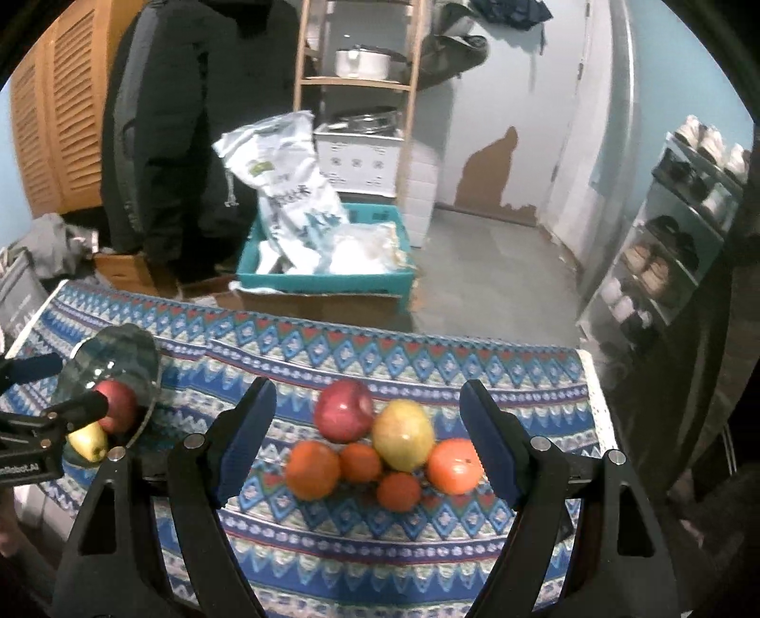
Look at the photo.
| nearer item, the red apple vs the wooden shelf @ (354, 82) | red apple |
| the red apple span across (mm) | 66 |
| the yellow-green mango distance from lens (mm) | 283 |
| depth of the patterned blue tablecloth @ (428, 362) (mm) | 397 |
